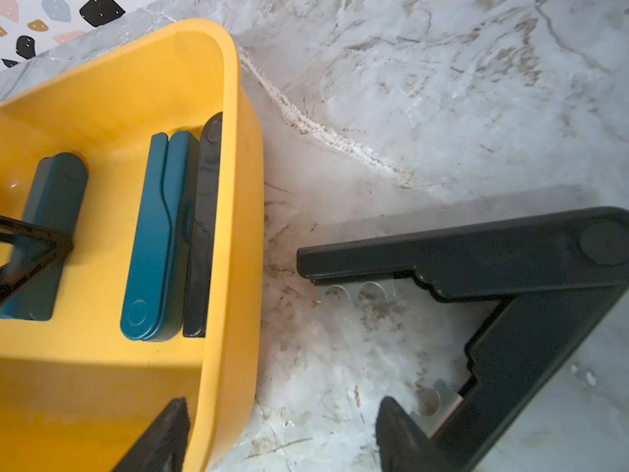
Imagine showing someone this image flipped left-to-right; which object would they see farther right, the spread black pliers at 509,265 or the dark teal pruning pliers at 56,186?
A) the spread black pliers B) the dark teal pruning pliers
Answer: B
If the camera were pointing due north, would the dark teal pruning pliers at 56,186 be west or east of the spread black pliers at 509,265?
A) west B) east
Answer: A
